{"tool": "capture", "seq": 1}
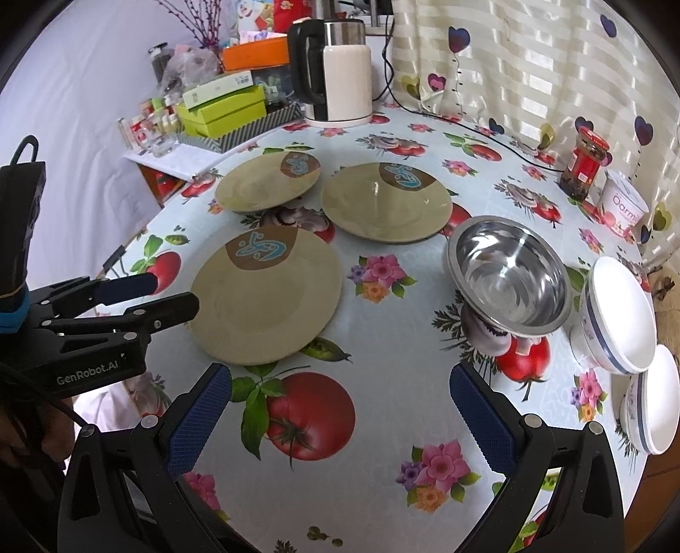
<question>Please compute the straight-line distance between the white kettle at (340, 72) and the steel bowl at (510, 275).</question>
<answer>Around 432 mm, point to point.</answer>
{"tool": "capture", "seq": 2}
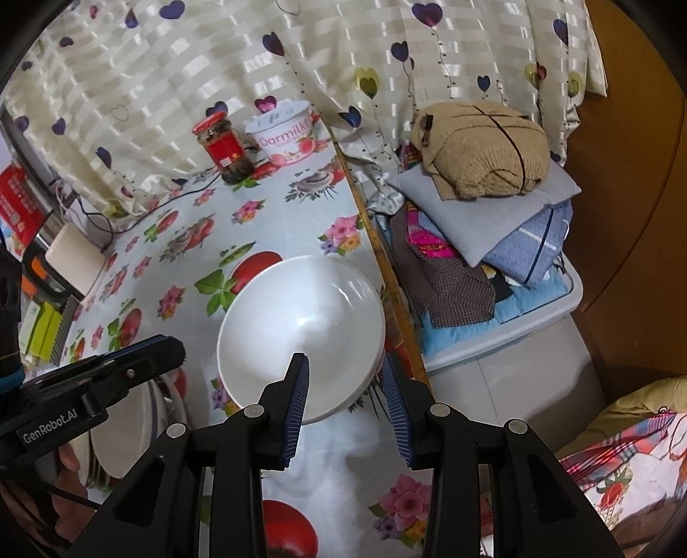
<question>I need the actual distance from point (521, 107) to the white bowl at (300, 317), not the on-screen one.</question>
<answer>Estimated: 728 mm.</answer>
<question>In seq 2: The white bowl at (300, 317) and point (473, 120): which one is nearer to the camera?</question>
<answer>The white bowl at (300, 317) is nearer.</answer>
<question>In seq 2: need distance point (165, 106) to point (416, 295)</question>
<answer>Estimated: 676 mm.</answer>
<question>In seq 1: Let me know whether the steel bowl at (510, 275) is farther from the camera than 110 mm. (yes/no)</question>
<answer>yes</answer>
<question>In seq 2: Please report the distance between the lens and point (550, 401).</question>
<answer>About 580 mm.</answer>
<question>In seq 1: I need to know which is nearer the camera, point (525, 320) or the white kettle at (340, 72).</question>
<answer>Point (525, 320) is the nearer one.</answer>
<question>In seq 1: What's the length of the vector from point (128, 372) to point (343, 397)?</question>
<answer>My estimate is 142 mm.</answer>
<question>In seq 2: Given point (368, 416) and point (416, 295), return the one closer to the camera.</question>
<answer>Point (368, 416), by the look of it.</answer>
